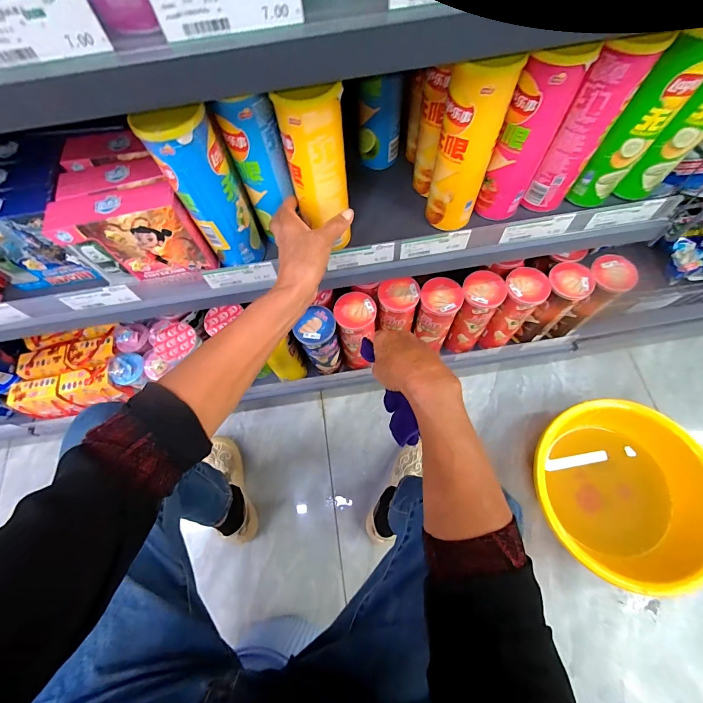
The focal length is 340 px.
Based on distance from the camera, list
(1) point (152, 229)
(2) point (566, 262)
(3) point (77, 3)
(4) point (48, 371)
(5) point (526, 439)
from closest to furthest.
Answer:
(3) point (77, 3) → (1) point (152, 229) → (2) point (566, 262) → (4) point (48, 371) → (5) point (526, 439)

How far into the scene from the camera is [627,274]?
56.8 centimetres

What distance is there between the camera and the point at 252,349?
338mm

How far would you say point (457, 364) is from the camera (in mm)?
726

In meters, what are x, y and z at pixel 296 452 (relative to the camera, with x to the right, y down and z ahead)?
(-0.133, 0.245, 0.824)

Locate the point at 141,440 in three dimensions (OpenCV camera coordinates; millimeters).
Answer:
(-167, 71, 271)

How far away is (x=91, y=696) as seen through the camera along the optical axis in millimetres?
342

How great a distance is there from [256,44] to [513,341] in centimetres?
65.0

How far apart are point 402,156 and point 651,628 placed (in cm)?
98.7

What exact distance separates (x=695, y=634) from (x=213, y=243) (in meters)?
1.10

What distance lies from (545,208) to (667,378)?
670 millimetres

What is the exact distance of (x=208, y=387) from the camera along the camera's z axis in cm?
31.2

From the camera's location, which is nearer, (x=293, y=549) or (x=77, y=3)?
(x=77, y=3)

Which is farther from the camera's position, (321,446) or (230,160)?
(321,446)

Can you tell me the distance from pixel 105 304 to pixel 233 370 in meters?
0.30

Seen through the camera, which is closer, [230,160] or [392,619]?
[392,619]

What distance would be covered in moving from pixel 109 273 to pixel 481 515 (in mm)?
517

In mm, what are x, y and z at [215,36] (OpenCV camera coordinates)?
(-95, -220, 239)

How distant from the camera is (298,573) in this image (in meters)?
0.73

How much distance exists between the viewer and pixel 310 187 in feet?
1.31

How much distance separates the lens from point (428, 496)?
0.31m

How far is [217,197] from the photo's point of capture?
38.5cm

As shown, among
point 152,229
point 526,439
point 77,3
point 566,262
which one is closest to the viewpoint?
point 77,3
